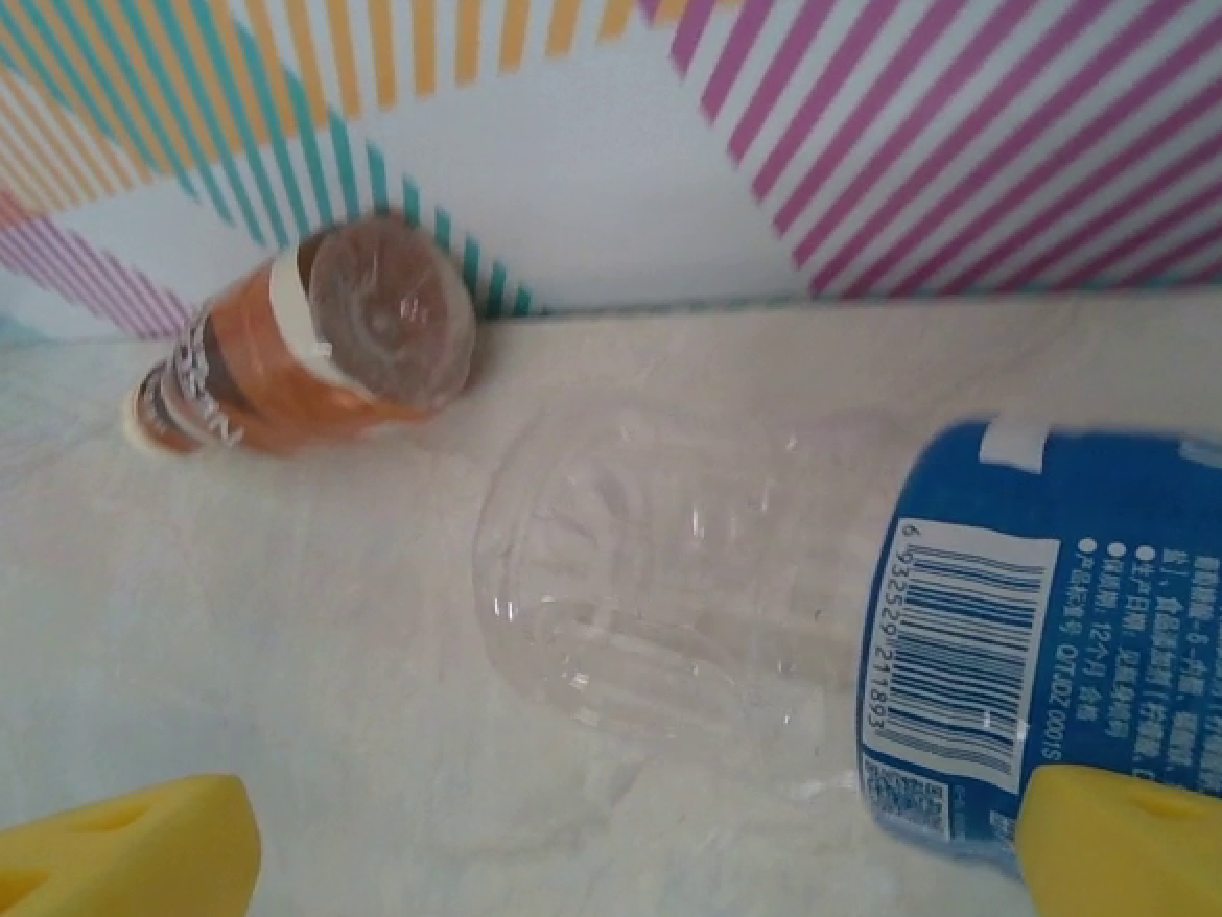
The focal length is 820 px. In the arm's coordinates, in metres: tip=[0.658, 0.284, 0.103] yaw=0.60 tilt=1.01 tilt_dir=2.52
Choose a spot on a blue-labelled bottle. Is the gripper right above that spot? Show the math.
Blue-labelled bottle: pixel (692, 588)
Going straight down, the gripper lands at: (837, 850)
Error right in the image: about -0.026 m
Error up in the image: about 0.058 m
Image right, in the arm's axes = (cos(yaw), sin(yaw)) = (cos(0.60), sin(0.60)) = (0.825, 0.565)
Image up, in the arm's axes = (-sin(yaw), cos(yaw)) = (-0.565, 0.825)
Move = error right * image right + error up * image up = -0.026 * (0.825, 0.565) + 0.058 * (-0.565, 0.825) = (-0.054, 0.033) m
Target = tip + move = (0.658, 0.284) + (-0.054, 0.033) = (0.604, 0.317) m
Distance to move = sqrt((-0.054)^2 + 0.033^2) = 0.063 m
Lined up (within 0.02 m)? 0.063 >= 0.02, so no
